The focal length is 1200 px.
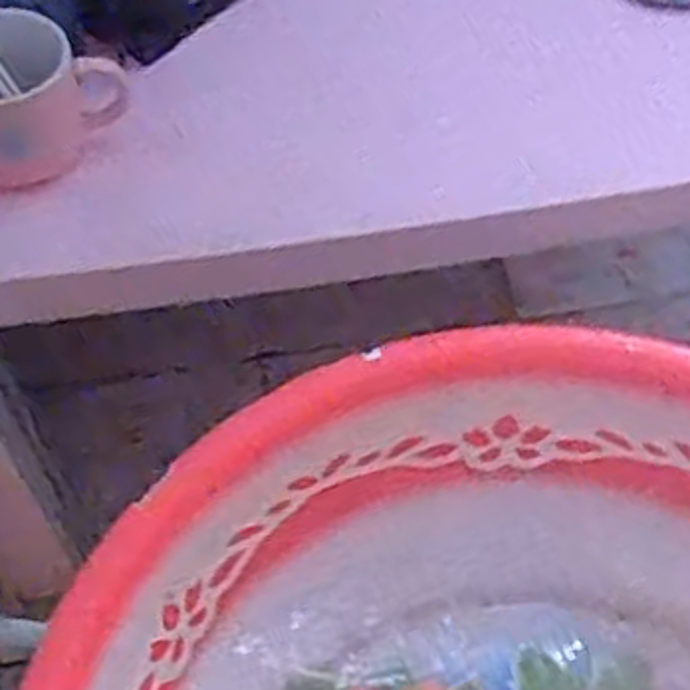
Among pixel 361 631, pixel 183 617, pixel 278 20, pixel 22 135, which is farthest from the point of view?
pixel 278 20

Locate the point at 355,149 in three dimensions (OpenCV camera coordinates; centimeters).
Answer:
(1.0, -18.3, 112.8)

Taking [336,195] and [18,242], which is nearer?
[18,242]

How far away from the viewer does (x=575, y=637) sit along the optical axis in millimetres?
569

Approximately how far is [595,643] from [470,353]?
153 mm

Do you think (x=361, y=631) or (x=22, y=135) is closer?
(x=361, y=631)

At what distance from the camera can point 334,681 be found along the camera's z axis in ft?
1.826

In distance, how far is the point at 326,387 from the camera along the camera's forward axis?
0.521 m

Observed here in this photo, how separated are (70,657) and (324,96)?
2.324 feet

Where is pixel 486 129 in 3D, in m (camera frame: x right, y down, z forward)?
(0.142, -0.216, 1.205)

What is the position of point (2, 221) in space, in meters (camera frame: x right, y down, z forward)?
(-0.243, -0.088, 0.851)

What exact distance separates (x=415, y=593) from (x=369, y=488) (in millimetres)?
64

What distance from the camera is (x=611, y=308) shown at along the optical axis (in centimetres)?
140.4

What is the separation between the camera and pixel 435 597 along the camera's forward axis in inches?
22.92

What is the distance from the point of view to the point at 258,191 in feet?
3.535

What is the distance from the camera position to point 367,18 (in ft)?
3.530

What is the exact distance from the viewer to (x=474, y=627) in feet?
1.872

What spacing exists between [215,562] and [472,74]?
2.554ft

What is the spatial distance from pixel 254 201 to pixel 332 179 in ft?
0.282

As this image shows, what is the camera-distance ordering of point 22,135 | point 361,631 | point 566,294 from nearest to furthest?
1. point 361,631
2. point 22,135
3. point 566,294

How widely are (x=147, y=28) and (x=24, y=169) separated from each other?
0.157m

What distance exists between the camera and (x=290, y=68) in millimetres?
1032

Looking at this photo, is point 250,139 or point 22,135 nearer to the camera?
point 22,135
